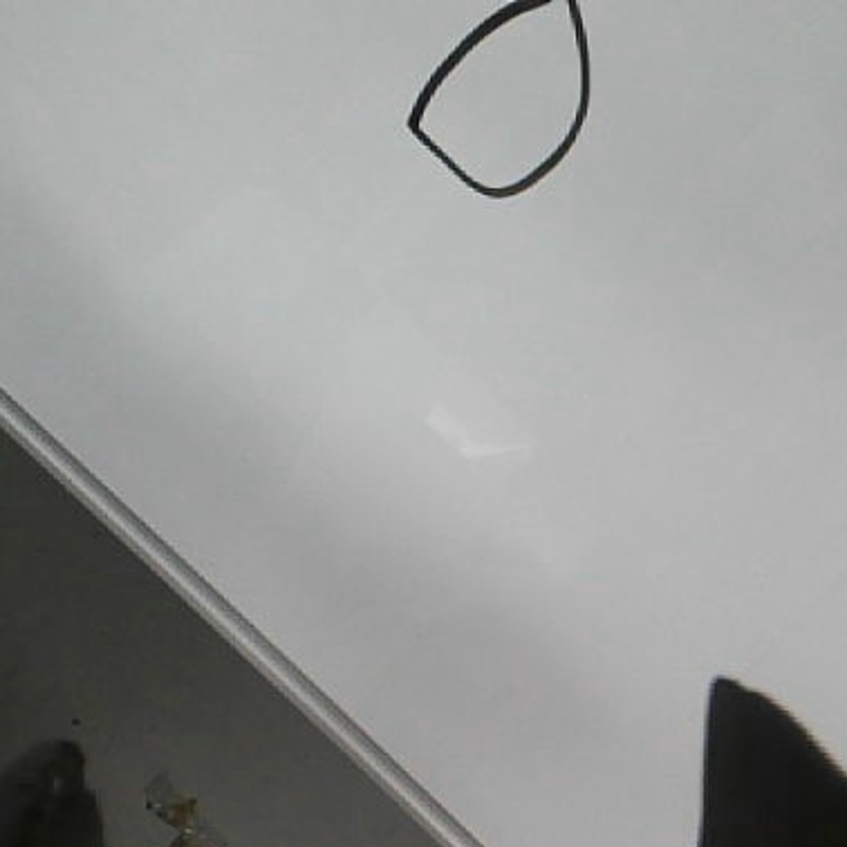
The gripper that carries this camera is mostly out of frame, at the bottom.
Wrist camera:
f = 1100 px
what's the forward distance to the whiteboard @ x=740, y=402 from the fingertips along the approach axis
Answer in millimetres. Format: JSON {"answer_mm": 227}
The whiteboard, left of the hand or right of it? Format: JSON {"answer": "right"}
